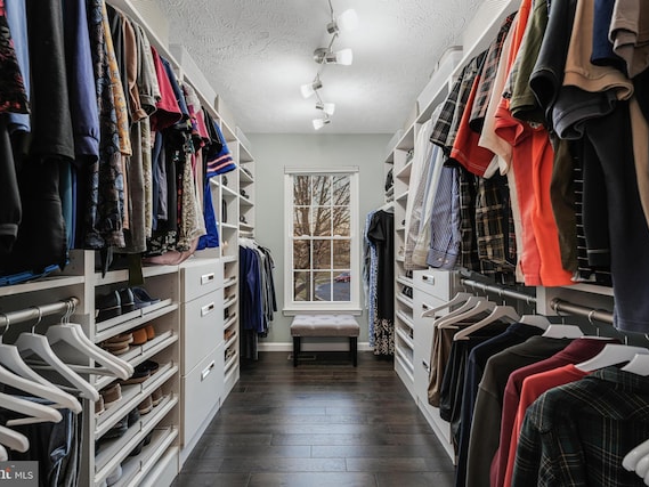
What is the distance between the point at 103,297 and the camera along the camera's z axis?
1.47 metres

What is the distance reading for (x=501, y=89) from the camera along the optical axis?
41.6 inches

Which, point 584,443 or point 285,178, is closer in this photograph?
point 584,443

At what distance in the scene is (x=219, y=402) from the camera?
2.63 metres

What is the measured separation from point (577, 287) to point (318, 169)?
346 cm

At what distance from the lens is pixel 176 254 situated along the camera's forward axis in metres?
1.74

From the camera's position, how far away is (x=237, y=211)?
10.5 ft

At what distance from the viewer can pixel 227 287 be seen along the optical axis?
125 inches

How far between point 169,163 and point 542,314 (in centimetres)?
147

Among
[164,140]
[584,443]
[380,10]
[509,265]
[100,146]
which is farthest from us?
[380,10]

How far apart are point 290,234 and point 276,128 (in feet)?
3.92

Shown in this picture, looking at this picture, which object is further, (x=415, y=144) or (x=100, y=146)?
(x=415, y=144)

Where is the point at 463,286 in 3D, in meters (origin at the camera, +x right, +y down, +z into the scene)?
(0.76, 0.24, 2.02)

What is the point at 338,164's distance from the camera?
167 inches

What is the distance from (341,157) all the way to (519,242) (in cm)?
333

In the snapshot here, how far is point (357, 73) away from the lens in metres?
2.88

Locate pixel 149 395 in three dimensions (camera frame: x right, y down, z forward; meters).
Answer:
(-0.81, 0.70, 1.71)

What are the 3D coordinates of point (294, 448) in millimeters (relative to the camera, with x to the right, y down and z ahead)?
(-171, 1184, 2133)

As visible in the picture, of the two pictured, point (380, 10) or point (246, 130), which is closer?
point (380, 10)

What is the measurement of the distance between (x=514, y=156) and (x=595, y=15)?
0.40 metres

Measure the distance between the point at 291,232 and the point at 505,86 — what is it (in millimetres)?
3479

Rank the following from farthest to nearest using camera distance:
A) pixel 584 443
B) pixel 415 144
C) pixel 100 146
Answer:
pixel 415 144 > pixel 100 146 > pixel 584 443

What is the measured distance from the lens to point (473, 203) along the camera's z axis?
4.66 ft
